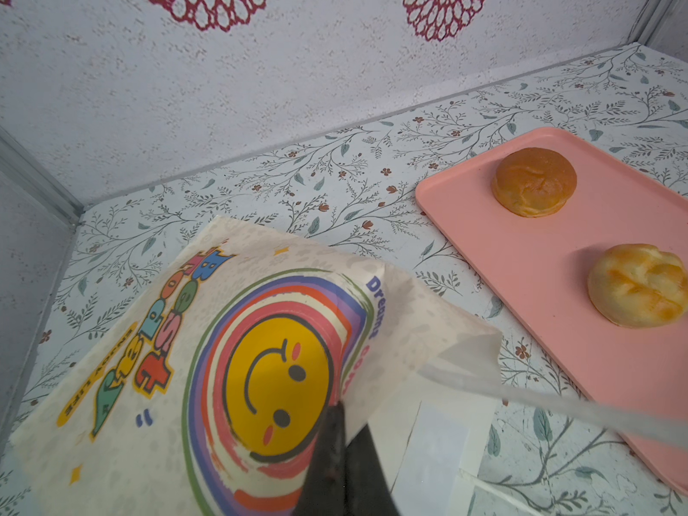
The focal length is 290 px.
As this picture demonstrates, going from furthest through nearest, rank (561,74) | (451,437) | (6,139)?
(561,74), (6,139), (451,437)

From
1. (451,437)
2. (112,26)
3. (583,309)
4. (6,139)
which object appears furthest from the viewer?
(6,139)

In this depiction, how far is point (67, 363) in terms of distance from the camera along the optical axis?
338 millimetres

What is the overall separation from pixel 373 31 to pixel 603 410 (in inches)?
21.99

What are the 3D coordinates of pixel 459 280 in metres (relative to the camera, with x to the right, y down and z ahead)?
(0.134, 0.025, 0.340)

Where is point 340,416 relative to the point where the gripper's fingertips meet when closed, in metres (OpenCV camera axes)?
(0.000, -0.006, -0.008)

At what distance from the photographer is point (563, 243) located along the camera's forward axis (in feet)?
1.138

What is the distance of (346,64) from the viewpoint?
50.8 cm

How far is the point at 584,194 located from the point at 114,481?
0.522 metres

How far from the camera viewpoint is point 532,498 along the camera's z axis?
0.227 m

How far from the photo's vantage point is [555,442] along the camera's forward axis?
245mm

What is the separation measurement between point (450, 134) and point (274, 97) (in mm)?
313

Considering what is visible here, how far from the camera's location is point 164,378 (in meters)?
0.144

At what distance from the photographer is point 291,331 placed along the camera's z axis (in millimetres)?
117

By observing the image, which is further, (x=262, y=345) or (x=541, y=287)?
(x=541, y=287)

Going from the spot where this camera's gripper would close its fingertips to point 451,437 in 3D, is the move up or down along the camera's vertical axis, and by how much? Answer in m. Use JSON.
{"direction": "down", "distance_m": 0.097}

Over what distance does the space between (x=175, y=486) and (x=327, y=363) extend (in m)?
0.077

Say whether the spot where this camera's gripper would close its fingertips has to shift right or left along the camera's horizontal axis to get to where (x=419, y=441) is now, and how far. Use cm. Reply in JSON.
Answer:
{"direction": "right", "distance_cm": 6.7}

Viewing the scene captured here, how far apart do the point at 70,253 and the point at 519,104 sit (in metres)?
0.781

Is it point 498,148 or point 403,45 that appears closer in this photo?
point 498,148

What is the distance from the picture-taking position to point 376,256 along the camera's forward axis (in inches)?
14.67

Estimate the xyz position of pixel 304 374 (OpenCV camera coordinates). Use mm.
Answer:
(-15, 40, 108)

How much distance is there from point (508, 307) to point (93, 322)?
19.54 inches

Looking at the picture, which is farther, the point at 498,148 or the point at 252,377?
the point at 498,148

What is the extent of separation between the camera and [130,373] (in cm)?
16.2

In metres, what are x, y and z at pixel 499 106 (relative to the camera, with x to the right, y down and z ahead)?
(0.281, -0.257, 0.526)

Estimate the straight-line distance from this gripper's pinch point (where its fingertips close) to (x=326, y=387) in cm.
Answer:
1.3
